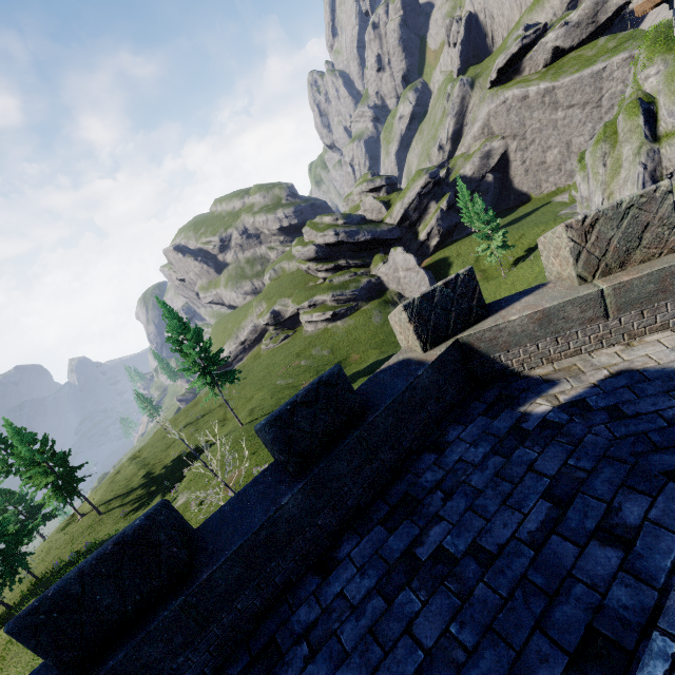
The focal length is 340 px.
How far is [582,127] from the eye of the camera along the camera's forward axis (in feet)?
160

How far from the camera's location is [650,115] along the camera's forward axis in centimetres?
2123

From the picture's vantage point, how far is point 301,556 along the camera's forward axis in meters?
4.37

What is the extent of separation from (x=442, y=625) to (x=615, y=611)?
57.5 inches

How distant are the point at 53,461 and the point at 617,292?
44.0m

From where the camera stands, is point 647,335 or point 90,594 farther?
point 647,335

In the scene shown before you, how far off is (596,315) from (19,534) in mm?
39164

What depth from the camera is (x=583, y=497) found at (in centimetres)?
364

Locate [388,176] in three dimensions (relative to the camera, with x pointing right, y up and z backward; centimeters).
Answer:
(997, 3133, -6575)

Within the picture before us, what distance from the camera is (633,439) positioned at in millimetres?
3936

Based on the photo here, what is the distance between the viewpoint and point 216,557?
3.91 m

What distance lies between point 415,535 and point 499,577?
1.04m

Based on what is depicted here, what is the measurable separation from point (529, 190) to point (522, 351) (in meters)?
68.0

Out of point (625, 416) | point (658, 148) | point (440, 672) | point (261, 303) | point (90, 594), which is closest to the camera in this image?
point (440, 672)

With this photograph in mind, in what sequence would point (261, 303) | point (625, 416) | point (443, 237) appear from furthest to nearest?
point (261, 303) → point (443, 237) → point (625, 416)

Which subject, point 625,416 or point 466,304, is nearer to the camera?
point 625,416

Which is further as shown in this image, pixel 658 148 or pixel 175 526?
pixel 658 148

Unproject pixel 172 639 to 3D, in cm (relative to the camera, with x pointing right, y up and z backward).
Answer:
(-176, -321, -359)

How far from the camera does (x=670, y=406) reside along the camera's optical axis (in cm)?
409

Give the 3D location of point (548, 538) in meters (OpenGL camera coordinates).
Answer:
(2.18, -2.07, -3.47)

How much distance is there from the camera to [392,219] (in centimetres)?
5934

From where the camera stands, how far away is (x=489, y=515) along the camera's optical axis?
13.0 ft

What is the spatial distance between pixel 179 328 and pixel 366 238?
35.1 meters
